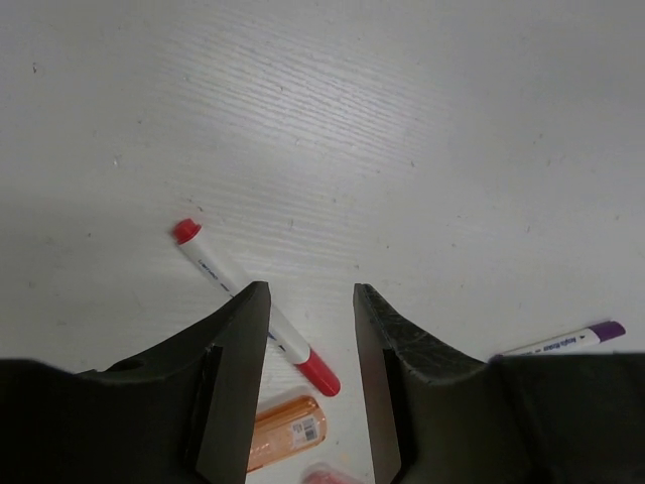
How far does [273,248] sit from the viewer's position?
0.643ft

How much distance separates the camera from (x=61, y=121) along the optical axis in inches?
6.07

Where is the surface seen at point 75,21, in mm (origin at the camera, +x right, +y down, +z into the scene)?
(-96, -86, 149)

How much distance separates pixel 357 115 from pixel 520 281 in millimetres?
160

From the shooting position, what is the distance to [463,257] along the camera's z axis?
0.24 m

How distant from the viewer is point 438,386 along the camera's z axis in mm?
43

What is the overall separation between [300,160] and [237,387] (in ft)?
0.40

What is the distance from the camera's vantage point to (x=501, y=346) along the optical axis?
0.881 ft

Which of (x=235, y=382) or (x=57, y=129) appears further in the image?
(x=57, y=129)

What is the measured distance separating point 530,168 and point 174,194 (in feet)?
0.69

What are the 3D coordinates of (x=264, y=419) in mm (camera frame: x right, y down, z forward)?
(-32, 91, 207)

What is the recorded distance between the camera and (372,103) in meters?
0.20

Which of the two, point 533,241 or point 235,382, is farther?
point 533,241

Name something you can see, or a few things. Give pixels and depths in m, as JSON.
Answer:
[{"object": "white pen", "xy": [286, 335], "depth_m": 0.204}, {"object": "purple-tipped pen", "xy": [564, 344], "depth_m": 0.288}]

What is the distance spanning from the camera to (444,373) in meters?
0.06

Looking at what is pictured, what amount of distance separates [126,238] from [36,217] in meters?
0.03

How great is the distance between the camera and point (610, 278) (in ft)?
0.98

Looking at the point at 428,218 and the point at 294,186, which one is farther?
the point at 428,218
